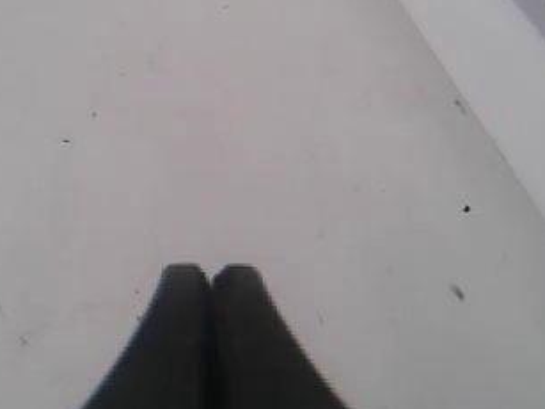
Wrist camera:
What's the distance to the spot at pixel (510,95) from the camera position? It's roughly 28 centimeters from the lens.
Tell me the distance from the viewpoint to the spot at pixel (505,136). Somewhere near 28 centimeters.
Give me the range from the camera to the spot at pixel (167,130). Estimated at 33 centimeters.
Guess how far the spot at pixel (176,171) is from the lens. Approximately 31 centimeters.
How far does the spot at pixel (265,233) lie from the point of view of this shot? About 29 centimeters.
